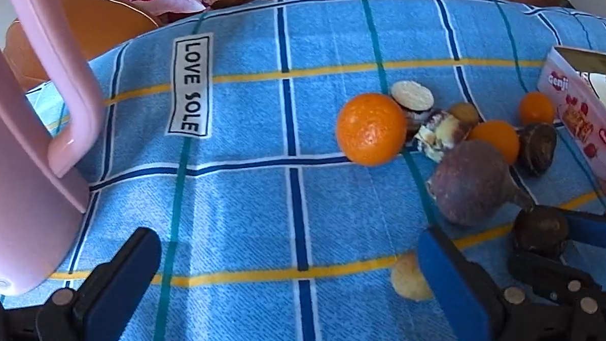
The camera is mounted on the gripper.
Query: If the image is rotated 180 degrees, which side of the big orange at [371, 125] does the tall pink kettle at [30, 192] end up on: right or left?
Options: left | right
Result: right
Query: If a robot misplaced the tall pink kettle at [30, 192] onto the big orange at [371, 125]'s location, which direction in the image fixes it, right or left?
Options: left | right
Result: left
